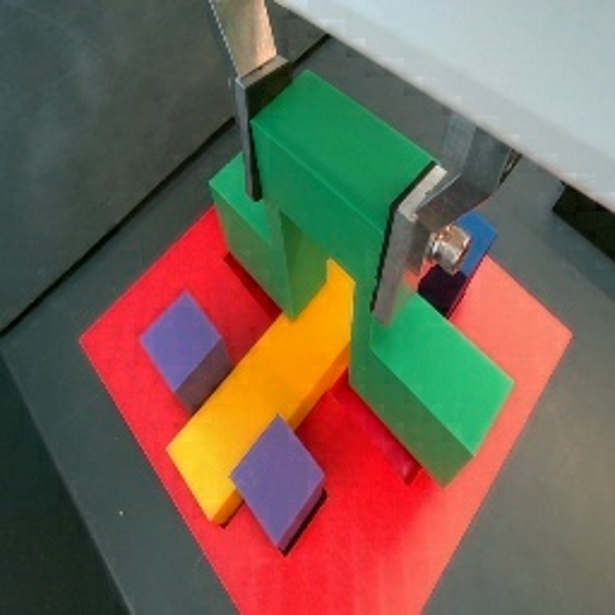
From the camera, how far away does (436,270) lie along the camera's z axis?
0.687 feet

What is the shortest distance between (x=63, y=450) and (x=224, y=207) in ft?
0.61

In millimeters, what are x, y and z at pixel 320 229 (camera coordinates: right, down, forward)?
(8, -24, 149)

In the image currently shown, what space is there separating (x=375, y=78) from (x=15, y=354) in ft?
1.29

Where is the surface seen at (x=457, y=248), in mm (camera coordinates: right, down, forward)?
(45, -13, 108)

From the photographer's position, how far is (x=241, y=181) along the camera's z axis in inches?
8.57

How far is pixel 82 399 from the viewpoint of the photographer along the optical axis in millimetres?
288

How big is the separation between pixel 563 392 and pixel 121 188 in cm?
38.4

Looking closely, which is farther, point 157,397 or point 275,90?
point 157,397

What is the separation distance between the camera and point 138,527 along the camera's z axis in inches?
10.05

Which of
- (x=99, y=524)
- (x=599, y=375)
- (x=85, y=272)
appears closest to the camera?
(x=99, y=524)

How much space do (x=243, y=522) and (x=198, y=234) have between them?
0.495 ft

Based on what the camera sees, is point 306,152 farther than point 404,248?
Yes

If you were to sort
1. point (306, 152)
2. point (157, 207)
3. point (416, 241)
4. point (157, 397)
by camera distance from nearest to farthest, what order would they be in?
1. point (416, 241)
2. point (306, 152)
3. point (157, 397)
4. point (157, 207)

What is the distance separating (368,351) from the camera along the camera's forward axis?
174mm

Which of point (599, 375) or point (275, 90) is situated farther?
point (599, 375)

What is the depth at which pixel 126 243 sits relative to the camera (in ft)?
1.11

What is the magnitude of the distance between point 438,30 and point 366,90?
0.37m

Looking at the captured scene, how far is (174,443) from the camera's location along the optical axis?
195 mm

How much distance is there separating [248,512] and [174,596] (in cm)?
8.3

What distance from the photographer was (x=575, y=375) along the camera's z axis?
285mm

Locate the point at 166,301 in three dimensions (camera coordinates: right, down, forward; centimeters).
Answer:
(-9.0, -0.4, 25.4)

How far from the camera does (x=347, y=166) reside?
5.28 inches
